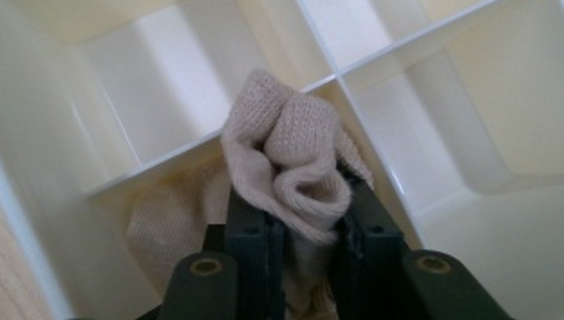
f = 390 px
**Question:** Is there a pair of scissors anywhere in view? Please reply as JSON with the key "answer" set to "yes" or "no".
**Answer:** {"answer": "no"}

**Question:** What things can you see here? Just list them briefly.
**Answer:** compartment tray, knit fabric, black gripper

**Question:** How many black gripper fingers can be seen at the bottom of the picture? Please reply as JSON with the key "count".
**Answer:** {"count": 2}

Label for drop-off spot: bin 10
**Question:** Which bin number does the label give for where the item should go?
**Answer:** bin 10

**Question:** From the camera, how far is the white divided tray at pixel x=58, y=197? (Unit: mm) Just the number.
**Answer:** 73

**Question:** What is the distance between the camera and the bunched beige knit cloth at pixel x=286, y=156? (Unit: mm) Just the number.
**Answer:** 89

